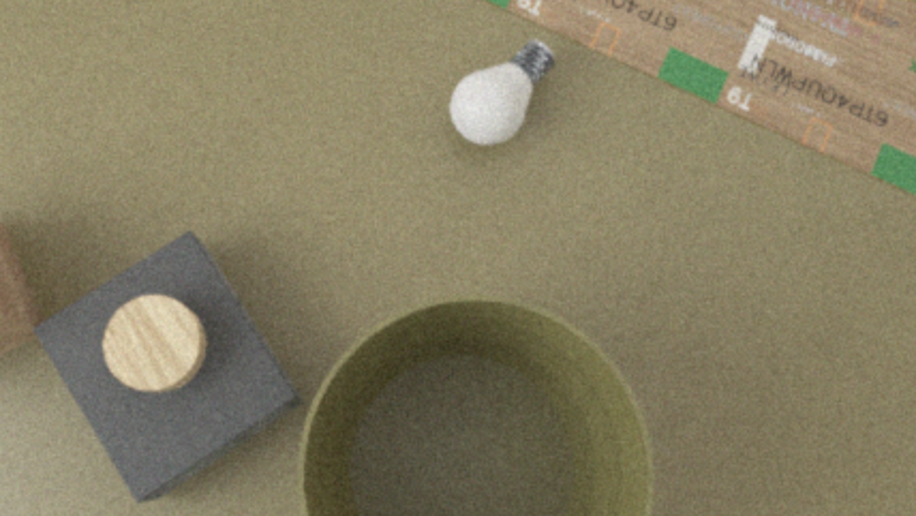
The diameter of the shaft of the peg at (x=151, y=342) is 0.031 metres.
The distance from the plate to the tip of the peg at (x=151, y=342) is 0.012 metres.
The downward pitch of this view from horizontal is 79°.
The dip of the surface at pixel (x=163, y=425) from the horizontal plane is 0°.
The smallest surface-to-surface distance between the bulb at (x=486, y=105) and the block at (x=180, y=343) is 0.101 metres.
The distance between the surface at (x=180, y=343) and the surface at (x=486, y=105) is 0.135 metres.
